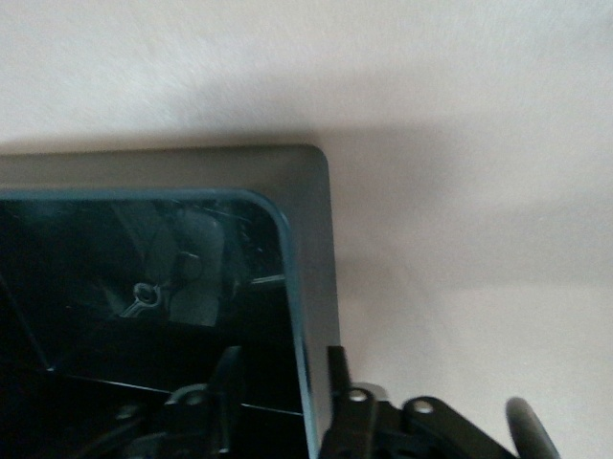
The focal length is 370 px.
Q1. Relative to the camera, is the wall at (395, 287) farther off than the surface at (365, 116)? Write 1 for yes and 0 for no.
A1. 1

Q2. In this image, which is closer: the surface at (505, 439) or the surface at (552, 29)?
A2. surface at (552, 29)

Q3. Camera-to-surface at (148, 44) range (centimetres)? Digits only.
A3. 21.1

Q4. Could you estimate how far the surface at (461, 376) is from the camera (centimetres)? Digits only.
A4. 25.8

Q5. How far is the surface at (543, 216) from where the picture was taken (centimetres)? Digits only.
A5. 19.9

Q6. What depth would a depth sensor at the camera report for the surface at (30, 275) (centimetres)? Digits only.
A6. 28.3

